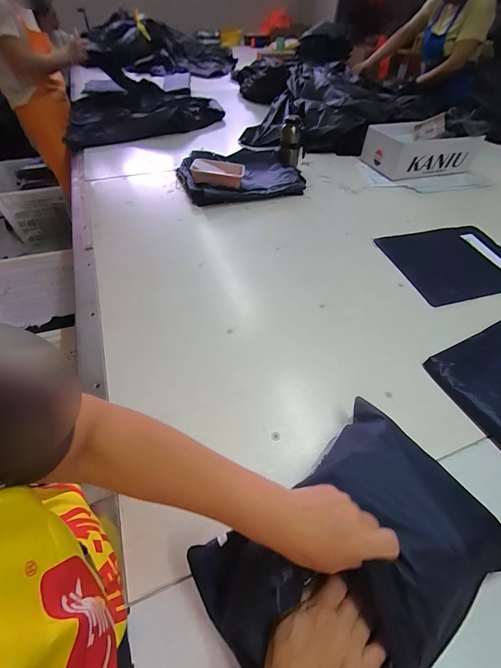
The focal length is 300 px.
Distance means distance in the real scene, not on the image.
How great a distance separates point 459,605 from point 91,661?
1.128 ft

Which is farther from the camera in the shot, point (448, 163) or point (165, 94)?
point (165, 94)

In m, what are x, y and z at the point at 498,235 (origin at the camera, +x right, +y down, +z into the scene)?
(0.739, -0.293, 0.902)

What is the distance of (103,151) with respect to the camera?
4.136ft

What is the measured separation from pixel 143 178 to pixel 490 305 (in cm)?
115.0

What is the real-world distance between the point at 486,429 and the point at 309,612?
409mm

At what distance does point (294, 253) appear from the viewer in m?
0.843

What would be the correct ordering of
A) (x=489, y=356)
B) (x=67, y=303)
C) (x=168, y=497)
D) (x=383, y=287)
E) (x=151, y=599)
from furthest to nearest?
(x=67, y=303) → (x=383, y=287) → (x=489, y=356) → (x=151, y=599) → (x=168, y=497)

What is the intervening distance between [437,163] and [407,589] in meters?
1.324

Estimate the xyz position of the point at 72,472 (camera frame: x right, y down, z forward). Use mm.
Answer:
(-160, 124, 273)

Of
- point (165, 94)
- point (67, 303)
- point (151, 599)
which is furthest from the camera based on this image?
point (165, 94)

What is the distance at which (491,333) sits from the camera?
0.620 m

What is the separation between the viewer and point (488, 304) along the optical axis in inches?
27.29

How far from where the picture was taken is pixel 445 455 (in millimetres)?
479

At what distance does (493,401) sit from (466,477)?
0.466 ft

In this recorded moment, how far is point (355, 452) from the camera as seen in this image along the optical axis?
0.392m

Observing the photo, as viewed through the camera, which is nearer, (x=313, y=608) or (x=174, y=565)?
(x=313, y=608)

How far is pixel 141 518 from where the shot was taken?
0.413 meters

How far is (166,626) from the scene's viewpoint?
350mm

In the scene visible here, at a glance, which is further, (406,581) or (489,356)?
(489,356)

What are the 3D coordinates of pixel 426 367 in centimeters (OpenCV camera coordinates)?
(33.4, 6.4, 57.5)

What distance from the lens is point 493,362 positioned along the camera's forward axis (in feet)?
1.867

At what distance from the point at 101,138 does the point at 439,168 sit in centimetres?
146.1
